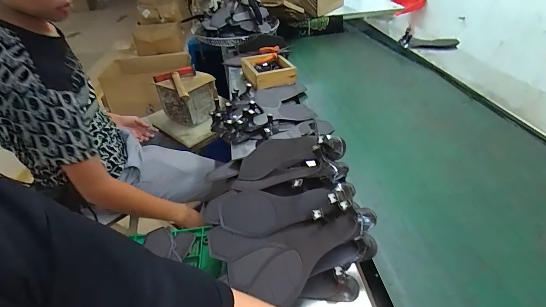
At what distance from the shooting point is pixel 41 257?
7.10 inches

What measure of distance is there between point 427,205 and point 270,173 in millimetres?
324

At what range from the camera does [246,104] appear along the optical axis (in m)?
0.889

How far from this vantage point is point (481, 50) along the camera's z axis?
6.166ft

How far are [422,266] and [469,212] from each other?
0.181 metres

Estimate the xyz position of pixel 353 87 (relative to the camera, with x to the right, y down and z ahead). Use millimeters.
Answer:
(276, -228, 1016)

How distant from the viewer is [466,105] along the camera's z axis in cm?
92.9

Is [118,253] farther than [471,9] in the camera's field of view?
No

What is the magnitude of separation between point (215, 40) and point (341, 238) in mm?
1212

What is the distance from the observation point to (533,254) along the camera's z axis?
49.4cm

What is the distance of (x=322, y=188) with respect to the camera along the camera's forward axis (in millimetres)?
486

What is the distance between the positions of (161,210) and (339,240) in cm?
59.9

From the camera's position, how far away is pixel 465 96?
97.8 cm

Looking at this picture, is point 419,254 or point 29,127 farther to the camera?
point 29,127

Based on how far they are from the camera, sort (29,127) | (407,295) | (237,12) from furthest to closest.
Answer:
(237,12) > (29,127) > (407,295)

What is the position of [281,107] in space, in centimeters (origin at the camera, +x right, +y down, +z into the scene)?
(2.6, -13.8, 88.9)

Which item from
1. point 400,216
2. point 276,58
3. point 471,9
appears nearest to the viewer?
point 400,216

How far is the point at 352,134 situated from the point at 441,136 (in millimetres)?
236

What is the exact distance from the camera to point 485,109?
0.900m

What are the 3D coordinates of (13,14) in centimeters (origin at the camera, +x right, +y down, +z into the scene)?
(-60.0, -32.0, 69.5)

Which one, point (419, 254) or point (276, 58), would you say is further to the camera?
point (276, 58)

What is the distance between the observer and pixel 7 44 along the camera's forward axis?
2.085ft

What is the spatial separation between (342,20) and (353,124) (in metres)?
1.058
